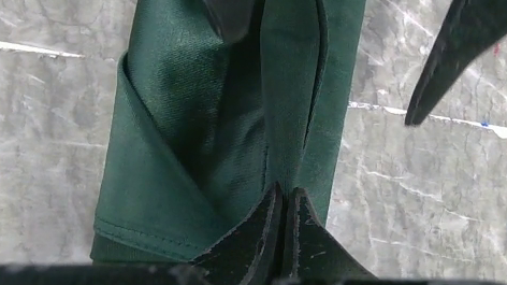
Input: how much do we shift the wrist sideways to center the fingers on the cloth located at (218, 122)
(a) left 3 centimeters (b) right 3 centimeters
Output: a
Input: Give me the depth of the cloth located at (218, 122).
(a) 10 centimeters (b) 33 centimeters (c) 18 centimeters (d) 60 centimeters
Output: c
